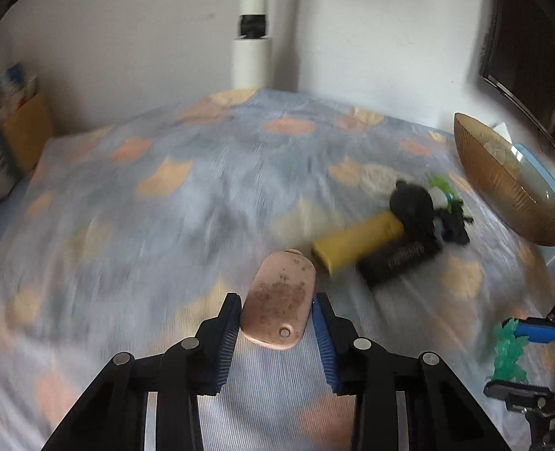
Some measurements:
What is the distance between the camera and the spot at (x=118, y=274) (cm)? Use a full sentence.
Relative to the camera, the spot at (x=118, y=274) sits at a depth of 13.6 cm.
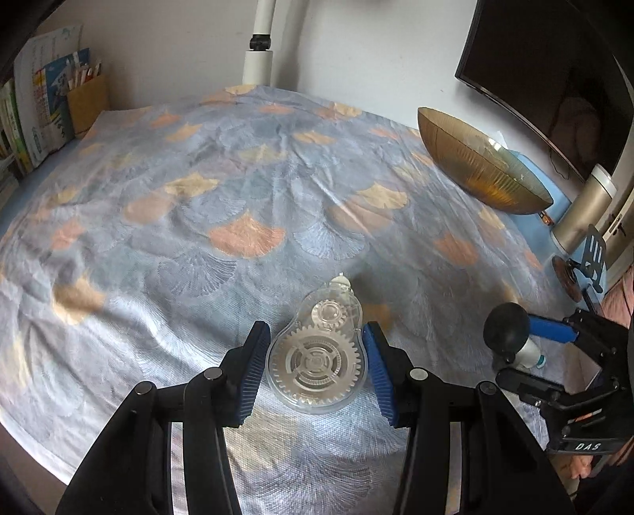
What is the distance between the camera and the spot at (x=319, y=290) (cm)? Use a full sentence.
Relative to the camera, the spot at (x=319, y=290) sits at a depth of 14.7 cm.
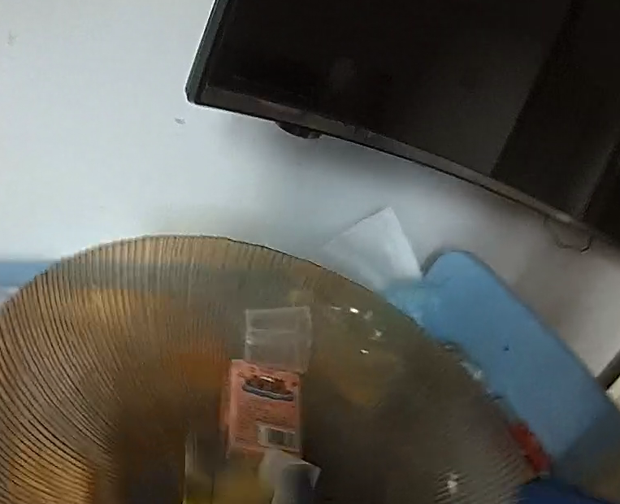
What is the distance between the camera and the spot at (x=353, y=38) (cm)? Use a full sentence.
Relative to the camera, the spot at (x=353, y=38) sits at a depth of 23.2 cm.
